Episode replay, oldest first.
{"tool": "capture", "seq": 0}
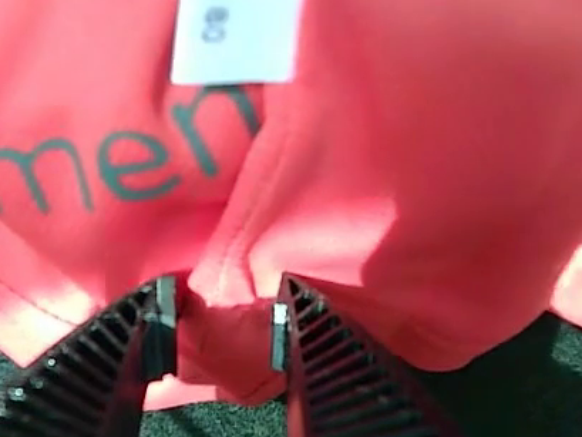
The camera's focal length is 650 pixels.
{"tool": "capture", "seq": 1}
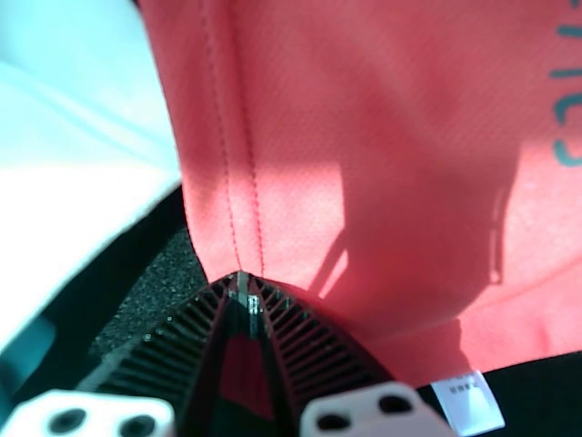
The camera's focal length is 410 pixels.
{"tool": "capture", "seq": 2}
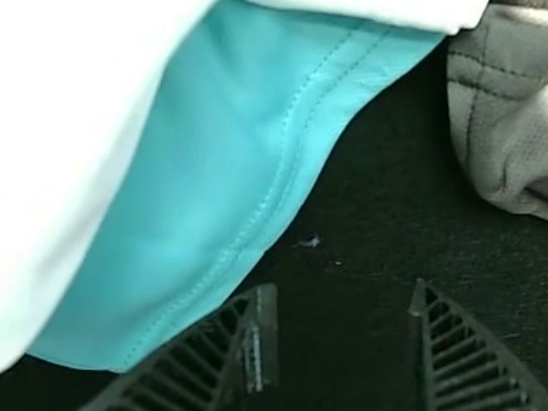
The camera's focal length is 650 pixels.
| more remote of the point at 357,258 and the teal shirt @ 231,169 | The point at 357,258 |
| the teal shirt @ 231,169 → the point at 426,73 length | 6.0 cm |
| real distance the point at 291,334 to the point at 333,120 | 8.6 cm |
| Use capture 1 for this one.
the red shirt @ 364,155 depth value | 9.9 cm |
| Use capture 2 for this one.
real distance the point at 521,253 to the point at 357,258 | 5.2 cm |
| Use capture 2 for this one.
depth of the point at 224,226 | 15.9 cm |
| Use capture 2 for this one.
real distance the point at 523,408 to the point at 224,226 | 8.6 cm |
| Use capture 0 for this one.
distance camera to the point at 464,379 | 15.9 cm |
